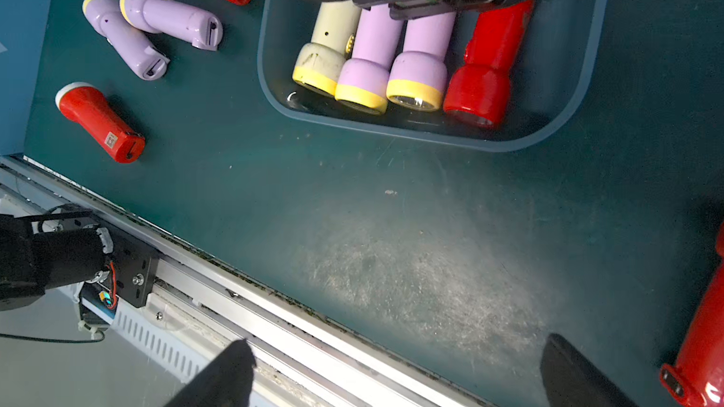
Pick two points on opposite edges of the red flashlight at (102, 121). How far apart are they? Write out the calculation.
Actual size ≈ 12.3 cm
Edge pixels: (63, 87), (140, 155)
Size in pixels = √((140 − 63)² + (155 − 87)²) = 103 px
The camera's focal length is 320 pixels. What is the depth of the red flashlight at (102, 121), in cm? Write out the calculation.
Distance = focal length × actual size ÷ size in pixels = 320 × 12.3 ÷ 103 = 38.2 cm
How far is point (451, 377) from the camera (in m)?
0.27
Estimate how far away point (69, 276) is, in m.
0.37
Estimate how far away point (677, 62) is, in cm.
22.2
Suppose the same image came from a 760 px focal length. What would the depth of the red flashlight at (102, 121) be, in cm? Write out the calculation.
Distance = focal length × actual size ÷ size in pixels = 760 × 12.3 ÷ 103 = 90.8 cm
